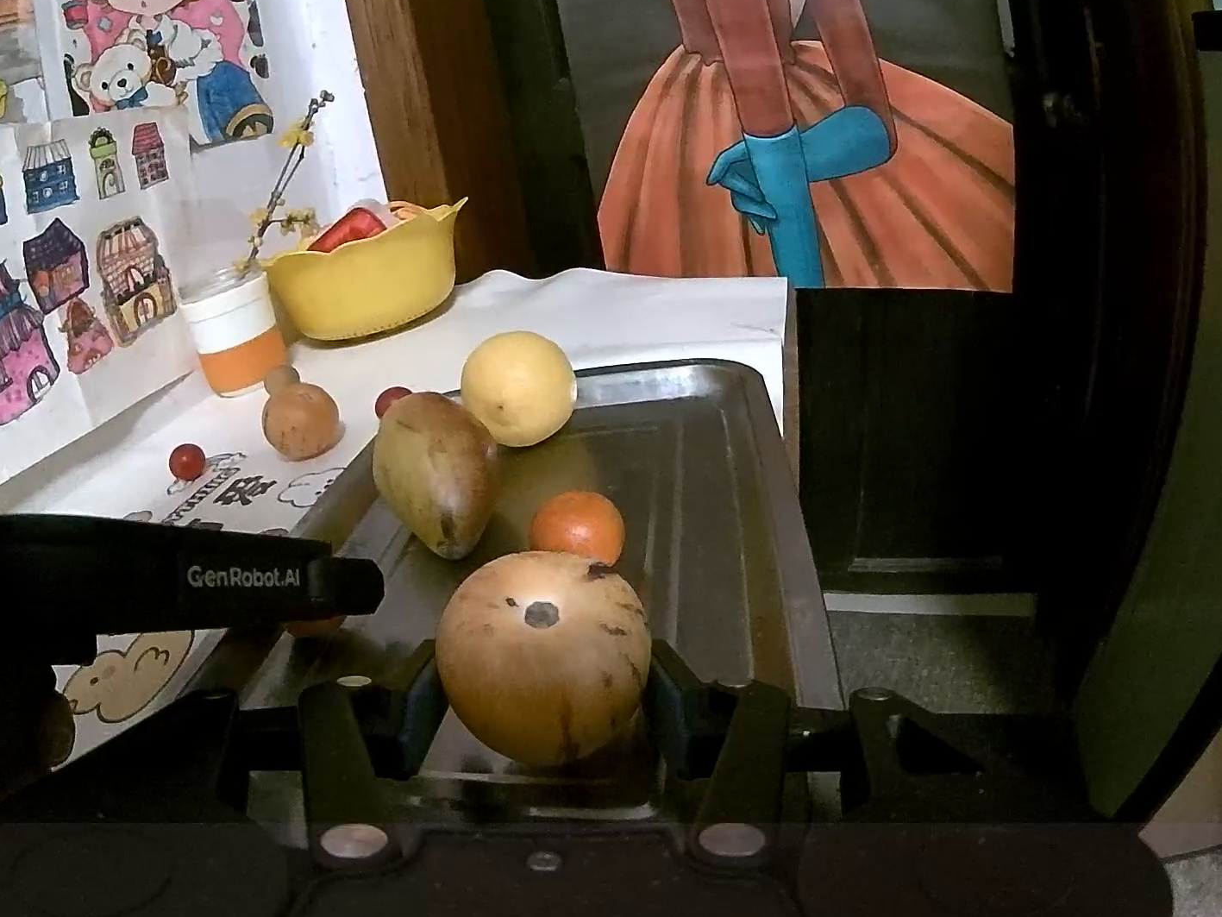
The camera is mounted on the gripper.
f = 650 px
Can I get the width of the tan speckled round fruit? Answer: 0.041 meters
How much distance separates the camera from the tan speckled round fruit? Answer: 0.114 meters
